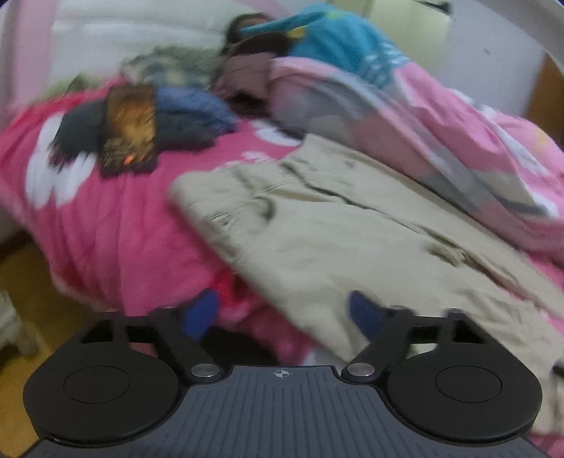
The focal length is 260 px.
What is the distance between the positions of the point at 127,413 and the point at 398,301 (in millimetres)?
228

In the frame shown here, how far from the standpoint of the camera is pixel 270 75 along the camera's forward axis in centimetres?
57.3

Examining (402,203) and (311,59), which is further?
(311,59)

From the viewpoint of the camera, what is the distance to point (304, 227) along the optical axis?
0.830ft

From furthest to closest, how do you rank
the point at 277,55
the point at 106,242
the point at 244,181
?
the point at 277,55 → the point at 244,181 → the point at 106,242

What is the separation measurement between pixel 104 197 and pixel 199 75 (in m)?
0.639

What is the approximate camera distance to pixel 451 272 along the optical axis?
0.956 ft

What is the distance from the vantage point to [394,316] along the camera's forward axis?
0.092 meters

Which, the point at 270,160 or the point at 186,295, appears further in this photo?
the point at 270,160

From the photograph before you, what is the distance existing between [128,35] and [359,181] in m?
0.803

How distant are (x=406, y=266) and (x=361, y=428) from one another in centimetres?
24.4

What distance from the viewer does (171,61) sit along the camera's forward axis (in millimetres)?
636

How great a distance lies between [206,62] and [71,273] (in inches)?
29.96

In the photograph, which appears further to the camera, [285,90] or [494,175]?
[285,90]

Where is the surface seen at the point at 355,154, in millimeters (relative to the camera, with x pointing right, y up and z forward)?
(150, 160, 521)

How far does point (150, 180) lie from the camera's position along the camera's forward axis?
10.57 inches

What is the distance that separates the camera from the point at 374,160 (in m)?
0.521

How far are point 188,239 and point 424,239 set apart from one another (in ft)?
0.911

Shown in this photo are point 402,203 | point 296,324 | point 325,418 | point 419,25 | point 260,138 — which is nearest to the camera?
point 325,418

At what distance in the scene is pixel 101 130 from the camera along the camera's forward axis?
270 millimetres

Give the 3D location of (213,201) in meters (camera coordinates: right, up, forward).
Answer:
(-0.063, 0.027, 0.234)

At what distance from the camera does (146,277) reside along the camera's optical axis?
0.670ft

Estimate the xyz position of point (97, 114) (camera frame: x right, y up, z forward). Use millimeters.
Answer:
(-250, 157, 266)
